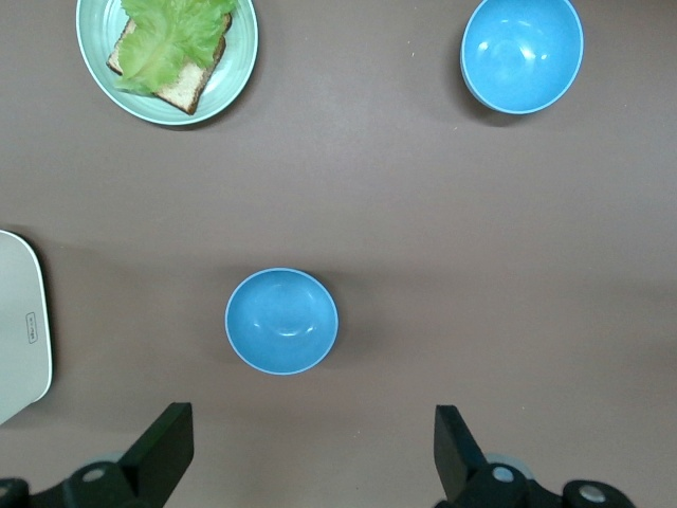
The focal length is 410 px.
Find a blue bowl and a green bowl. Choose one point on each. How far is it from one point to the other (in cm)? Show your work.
Blue bowl: at (523, 44), depth ~ 47.8 cm
Green bowl: at (99, 18), depth ~ 45.8 cm
Gap in the image plane ~ 48.6 cm
Depth gap = 47.8 - 45.8 = 2.0 cm
Total distance = sqrt(gap in the image plane**2 + depth gap**2) = sqrt(48.6**2 + 2.0**2) = 48.6 cm
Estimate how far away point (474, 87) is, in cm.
45.8
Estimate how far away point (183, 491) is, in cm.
58.9
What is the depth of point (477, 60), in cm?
47.8
